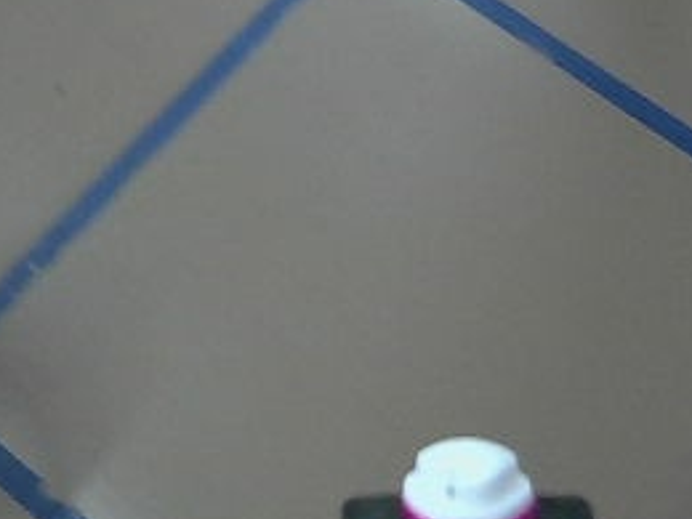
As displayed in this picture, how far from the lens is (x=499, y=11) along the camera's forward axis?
469 millimetres

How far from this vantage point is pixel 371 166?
0.447m

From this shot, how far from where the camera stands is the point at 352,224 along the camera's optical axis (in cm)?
44.0

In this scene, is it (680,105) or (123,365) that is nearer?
(123,365)

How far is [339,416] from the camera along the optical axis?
1.369ft

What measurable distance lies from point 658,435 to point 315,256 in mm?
130

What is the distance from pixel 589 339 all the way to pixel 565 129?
0.261 feet

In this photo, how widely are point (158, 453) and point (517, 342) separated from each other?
0.125 metres

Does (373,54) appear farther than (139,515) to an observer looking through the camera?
Yes

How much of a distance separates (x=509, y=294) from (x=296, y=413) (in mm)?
84

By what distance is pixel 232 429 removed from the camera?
1.365 ft

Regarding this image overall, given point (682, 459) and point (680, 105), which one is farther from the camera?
point (680, 105)

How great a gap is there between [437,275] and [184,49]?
0.129 m

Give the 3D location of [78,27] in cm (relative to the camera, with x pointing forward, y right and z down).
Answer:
(46.7, -10.2, -8.8)

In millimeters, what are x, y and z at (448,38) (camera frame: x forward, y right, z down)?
(465, 39, -84)

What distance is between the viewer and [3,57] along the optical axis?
1.518 ft

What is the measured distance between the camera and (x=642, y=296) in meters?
0.430

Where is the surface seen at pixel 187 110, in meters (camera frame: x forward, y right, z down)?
(0.455, -0.058, -0.055)

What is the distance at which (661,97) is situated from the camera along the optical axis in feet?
1.497

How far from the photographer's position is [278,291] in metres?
0.432

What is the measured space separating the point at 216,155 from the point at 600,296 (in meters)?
0.145
